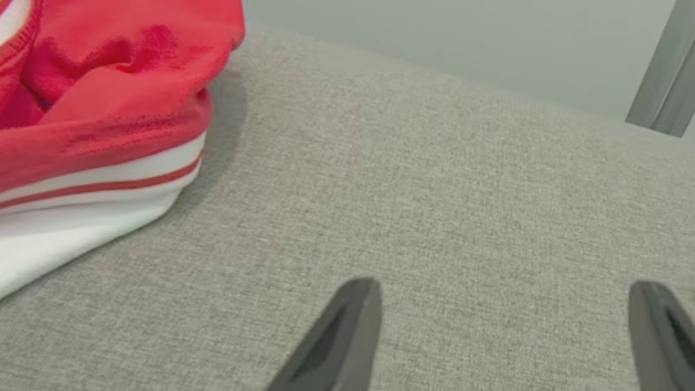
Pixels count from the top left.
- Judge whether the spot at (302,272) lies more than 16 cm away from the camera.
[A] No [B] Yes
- [B] Yes
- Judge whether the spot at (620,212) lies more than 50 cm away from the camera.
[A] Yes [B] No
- [B] No
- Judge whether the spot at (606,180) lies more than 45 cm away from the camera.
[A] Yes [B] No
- [B] No
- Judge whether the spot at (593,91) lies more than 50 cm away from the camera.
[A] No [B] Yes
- [B] Yes
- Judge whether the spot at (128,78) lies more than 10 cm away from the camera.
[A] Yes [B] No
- [A] Yes
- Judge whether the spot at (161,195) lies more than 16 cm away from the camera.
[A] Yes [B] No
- [A] Yes
